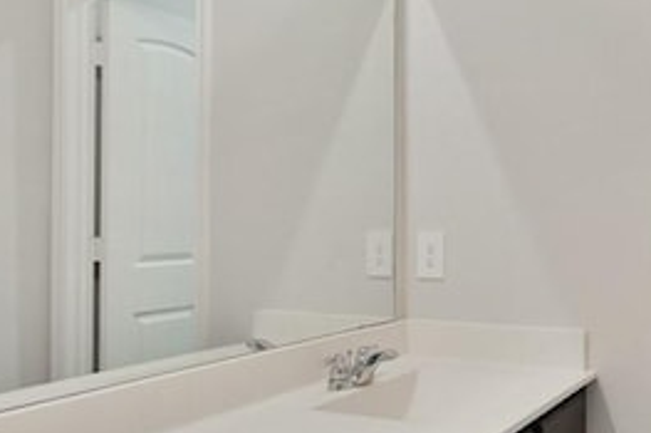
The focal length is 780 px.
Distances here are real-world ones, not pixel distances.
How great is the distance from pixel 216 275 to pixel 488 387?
2.18 ft

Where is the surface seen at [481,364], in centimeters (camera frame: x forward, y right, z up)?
(203, 42, -39)

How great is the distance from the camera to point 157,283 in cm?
152

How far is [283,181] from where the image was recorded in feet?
6.24

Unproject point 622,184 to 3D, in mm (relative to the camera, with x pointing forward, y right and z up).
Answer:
(1865, 745, 81)

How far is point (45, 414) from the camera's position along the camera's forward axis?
1.28 meters

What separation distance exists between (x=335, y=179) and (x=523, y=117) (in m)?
0.52

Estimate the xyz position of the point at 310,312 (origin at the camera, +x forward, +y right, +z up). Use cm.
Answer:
(192, -3, -23)

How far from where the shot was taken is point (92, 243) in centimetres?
139

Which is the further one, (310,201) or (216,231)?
(310,201)

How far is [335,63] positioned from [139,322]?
896 mm

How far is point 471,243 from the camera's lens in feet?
6.92

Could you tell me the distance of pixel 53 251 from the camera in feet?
4.34

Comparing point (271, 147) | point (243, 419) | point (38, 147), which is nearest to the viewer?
point (38, 147)

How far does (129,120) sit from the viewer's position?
4.82ft

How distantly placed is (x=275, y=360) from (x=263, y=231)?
0.96 feet

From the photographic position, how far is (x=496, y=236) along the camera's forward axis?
2.07 m

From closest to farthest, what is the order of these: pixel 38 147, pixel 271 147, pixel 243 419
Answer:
pixel 38 147, pixel 243 419, pixel 271 147

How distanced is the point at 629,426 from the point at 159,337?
1151 mm

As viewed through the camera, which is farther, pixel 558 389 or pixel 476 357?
pixel 476 357

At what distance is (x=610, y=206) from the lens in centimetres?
188

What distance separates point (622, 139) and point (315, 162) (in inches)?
30.4

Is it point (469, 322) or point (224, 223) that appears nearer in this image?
point (224, 223)
